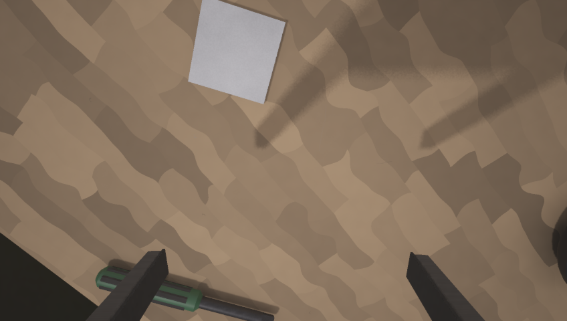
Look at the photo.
1. What is the depth value of the point at (457, 180)? Roughly is fine. Answer in a sentence.
The depth is 18 cm.
2. Ranking the screwdriver near (182, 297) and the tile near (235, 50) by distance from the camera, which comes out farther? Answer in a sentence.
My answer is the screwdriver.
3. What's the depth of the point at (29, 263) in this frame? Roughly is fine. Answer in a sentence.
I'd say 34 cm.
4. What's the range from the camera to the point at (359, 8)? Roughly is fine. Tell me briefly.
15 cm or so.
5. What's the distance from my viewpoint to the point at (365, 280)? Roughly is fine. Tell me briefly.
21 cm from the camera.
